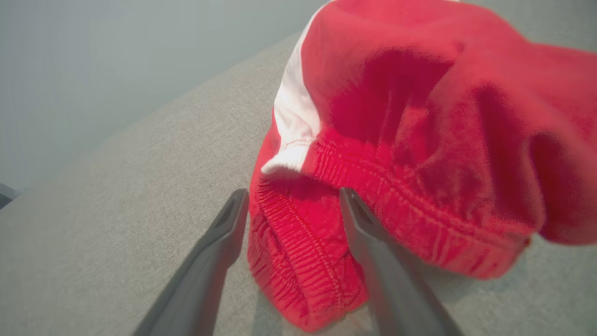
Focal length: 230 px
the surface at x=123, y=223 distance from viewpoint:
17.0 cm
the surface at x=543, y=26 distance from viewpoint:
21.1 cm
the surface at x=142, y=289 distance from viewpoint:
13.4 cm
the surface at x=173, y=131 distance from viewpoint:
23.8 cm
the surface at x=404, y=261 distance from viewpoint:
6.5 cm
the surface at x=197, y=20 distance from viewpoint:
45.9 cm
